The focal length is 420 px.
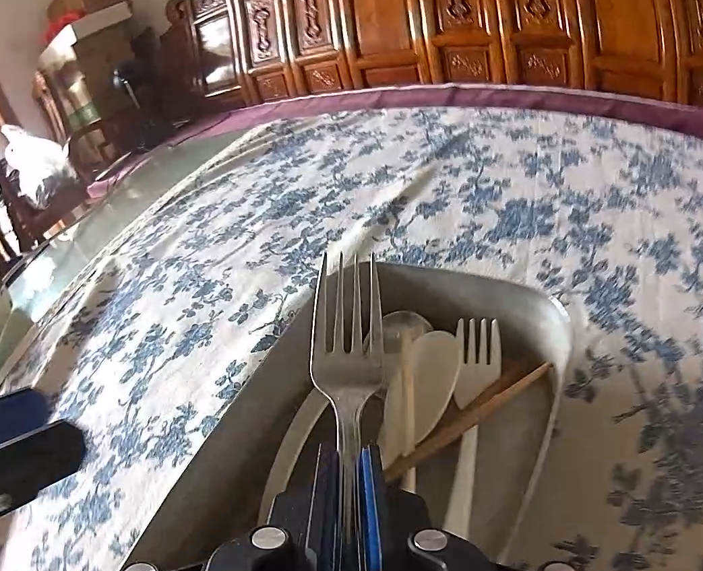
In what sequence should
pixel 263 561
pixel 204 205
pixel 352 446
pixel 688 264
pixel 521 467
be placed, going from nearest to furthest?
1. pixel 263 561
2. pixel 352 446
3. pixel 521 467
4. pixel 688 264
5. pixel 204 205

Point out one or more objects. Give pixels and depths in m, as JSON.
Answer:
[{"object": "tray", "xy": [550, 320], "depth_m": 0.167}, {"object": "fork", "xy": [348, 372], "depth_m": 0.144}]

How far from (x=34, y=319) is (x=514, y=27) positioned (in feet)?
4.065

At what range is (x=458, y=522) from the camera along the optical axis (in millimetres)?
148

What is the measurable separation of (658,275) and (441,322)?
16.8 cm

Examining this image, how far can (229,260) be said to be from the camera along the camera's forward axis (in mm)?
364

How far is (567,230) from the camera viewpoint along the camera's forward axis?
0.935 ft

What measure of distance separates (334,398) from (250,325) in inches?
6.46

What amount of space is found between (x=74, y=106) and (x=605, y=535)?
2104 millimetres

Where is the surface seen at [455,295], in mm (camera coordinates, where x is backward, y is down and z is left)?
(-200, 4, -51)

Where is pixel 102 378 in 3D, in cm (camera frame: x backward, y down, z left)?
(-28.8, 6.8, 20.3)

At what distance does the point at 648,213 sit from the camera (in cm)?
28.2

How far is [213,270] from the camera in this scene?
0.354m

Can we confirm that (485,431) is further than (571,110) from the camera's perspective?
No

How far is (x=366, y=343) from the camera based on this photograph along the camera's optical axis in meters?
0.156

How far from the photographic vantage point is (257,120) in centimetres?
122.7

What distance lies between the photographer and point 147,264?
0.408 meters

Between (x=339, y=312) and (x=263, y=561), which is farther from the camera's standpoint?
(x=339, y=312)
